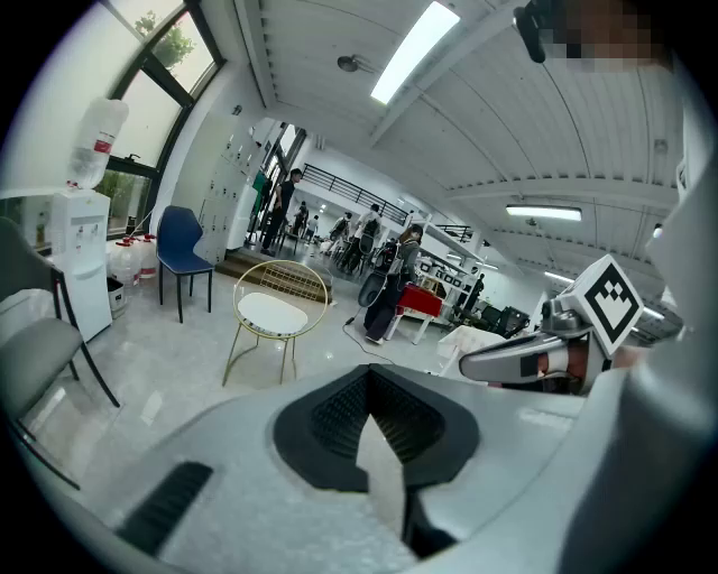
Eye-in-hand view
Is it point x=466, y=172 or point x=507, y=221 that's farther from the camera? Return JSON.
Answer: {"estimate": "point x=507, y=221"}
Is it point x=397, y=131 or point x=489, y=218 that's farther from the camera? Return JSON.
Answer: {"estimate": "point x=489, y=218"}
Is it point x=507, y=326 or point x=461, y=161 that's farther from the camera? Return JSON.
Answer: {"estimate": "point x=507, y=326"}
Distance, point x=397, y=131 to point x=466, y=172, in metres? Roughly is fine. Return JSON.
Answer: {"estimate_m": 1.3}
